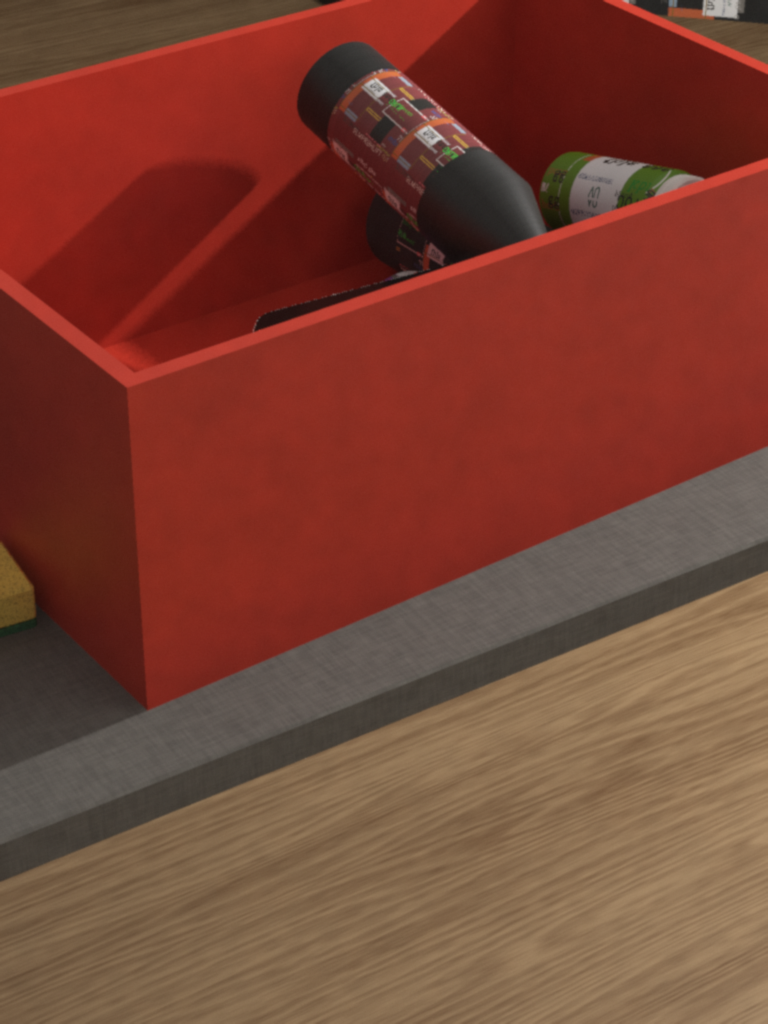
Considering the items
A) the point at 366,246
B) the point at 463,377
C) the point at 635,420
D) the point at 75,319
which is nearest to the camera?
the point at 463,377

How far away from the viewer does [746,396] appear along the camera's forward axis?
1.560 metres

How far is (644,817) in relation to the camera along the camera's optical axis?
2499 millimetres

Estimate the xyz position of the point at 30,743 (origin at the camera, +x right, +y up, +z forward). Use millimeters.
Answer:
(-204, -134, 1321)

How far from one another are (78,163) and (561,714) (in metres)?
1.214

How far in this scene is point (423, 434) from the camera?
1383mm

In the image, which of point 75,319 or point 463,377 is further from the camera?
point 75,319

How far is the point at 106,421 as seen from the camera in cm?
126.2

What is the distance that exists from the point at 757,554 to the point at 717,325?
153 millimetres

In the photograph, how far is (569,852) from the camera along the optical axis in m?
2.450

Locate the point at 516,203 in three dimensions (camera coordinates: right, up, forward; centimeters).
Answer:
(9.1, 21.1, 156.3)

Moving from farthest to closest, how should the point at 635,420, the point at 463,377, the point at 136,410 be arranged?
the point at 635,420
the point at 463,377
the point at 136,410

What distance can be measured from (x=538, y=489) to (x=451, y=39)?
468 millimetres

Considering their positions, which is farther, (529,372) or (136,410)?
(529,372)

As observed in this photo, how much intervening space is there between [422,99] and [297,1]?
3021 mm

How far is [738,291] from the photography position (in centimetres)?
150.4

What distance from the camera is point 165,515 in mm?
1286

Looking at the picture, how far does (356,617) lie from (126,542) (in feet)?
0.617

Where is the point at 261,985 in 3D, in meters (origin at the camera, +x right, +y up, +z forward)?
(-0.122, -0.473, 2.282)

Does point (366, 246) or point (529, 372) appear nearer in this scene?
point (529, 372)

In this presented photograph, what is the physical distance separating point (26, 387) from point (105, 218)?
1.132 ft

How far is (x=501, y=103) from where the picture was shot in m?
1.838

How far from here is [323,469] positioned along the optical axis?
1.345 m
